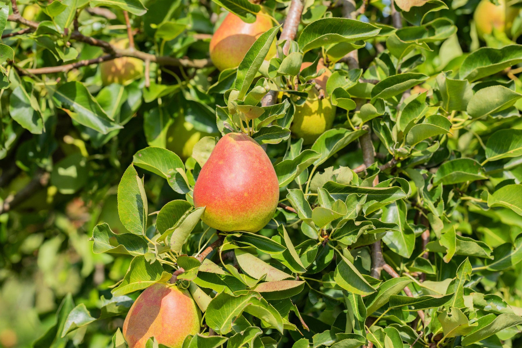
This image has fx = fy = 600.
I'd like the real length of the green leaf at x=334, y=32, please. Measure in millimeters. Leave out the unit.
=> 77
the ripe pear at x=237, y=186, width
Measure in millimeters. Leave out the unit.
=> 69
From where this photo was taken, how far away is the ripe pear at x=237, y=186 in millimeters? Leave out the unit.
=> 493
